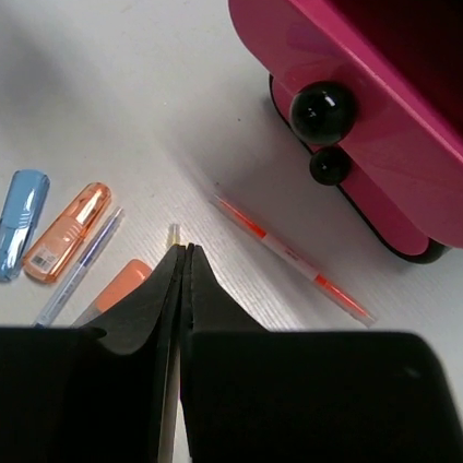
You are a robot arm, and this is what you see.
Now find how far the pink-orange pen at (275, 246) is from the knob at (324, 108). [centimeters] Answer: approx 15.3 cm
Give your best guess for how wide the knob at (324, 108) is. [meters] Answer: I'd estimate 0.029 m.
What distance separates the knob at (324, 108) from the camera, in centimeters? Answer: Roughly 19.3 cm.
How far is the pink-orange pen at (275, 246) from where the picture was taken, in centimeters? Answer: 32.7 cm.
